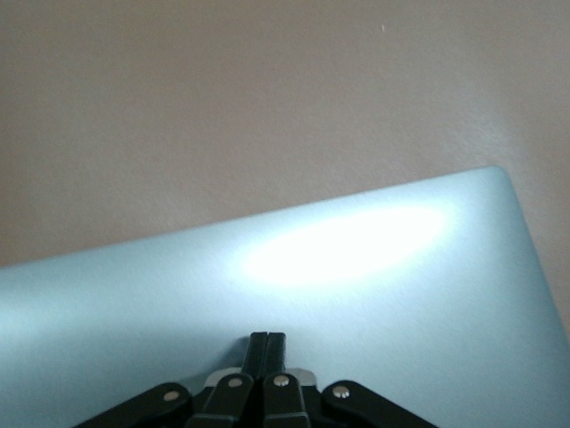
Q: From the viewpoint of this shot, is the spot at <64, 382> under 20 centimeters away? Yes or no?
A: Yes
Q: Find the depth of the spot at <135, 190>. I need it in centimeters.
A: Around 18.6 centimeters
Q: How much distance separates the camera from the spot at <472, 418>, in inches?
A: Around 6.9 inches
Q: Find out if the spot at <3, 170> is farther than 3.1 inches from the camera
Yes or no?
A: Yes
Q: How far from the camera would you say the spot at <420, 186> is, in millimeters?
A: Around 204 millimeters
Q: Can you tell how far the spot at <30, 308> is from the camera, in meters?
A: Around 0.162 meters
